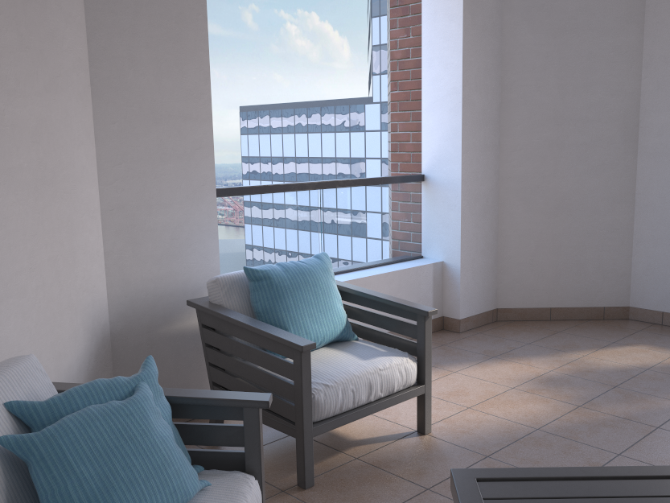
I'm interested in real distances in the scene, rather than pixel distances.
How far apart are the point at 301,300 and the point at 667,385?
2.14m

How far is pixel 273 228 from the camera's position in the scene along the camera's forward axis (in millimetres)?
4201

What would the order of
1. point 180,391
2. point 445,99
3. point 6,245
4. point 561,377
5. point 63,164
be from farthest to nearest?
point 445,99
point 561,377
point 63,164
point 6,245
point 180,391

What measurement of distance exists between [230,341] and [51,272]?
2.57 feet

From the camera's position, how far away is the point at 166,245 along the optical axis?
3.35m

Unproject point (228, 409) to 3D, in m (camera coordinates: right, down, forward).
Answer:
(-0.32, 0.47, 2.15)

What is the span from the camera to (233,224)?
401 cm

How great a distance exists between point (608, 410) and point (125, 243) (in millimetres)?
2459

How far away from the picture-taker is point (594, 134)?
16.5ft

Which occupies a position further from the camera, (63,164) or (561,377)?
(561,377)

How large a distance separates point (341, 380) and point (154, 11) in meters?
1.80

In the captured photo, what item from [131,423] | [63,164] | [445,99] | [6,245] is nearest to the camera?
[131,423]

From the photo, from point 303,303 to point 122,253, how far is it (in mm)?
830

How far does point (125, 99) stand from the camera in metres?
3.15

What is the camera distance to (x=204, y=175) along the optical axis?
3.45 metres

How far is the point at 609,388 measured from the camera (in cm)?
381

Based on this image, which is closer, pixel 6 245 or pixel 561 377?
pixel 6 245

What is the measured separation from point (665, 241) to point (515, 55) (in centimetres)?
169

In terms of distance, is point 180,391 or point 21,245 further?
point 21,245

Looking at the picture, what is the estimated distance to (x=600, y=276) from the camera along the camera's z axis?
519 cm

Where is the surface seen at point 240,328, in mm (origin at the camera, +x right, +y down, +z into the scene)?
(-394, 322, 2982)

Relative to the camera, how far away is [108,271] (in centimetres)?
317

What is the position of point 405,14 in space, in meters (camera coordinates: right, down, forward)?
(0.50, -1.65, 5.00)
